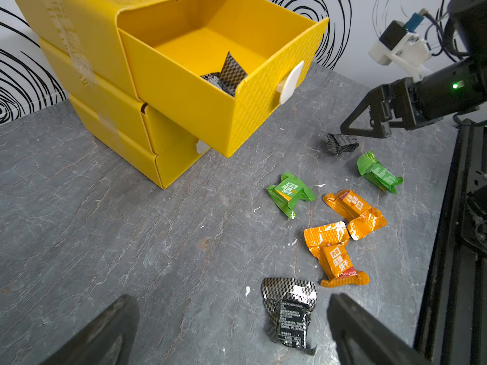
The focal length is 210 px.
end effector lateral offset to the black checkered foil packet at (290, 297) (metres; use signs: + is right): 0.07
gripper lateral delta to the green packet at (372, 169) (metres; use signs: + is right): 0.26
the yellow drawer at (165, 166) offset from gripper (L/R) (metres; positive means right): -0.10
remaining stroke from the fingertips to the green packet at (372, 169) (metres): 0.30
